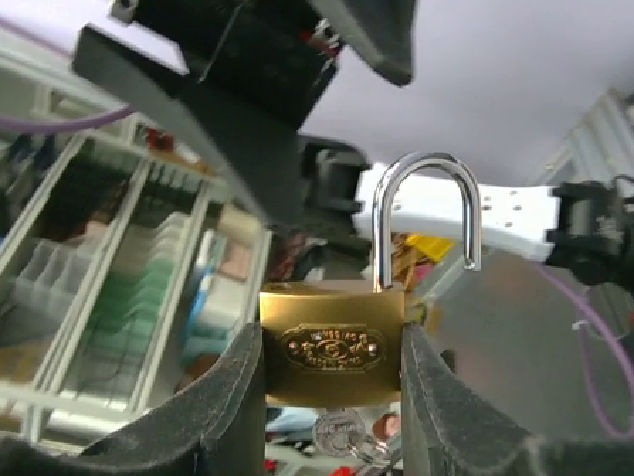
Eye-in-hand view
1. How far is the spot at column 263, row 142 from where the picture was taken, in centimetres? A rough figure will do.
25cm
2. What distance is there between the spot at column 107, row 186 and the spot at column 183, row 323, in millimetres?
740mm
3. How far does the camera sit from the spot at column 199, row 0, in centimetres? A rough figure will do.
24cm
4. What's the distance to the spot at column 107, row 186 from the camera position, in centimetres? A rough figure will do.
263cm
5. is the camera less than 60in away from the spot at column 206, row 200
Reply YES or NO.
NO
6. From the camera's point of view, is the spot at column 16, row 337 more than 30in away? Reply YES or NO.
YES
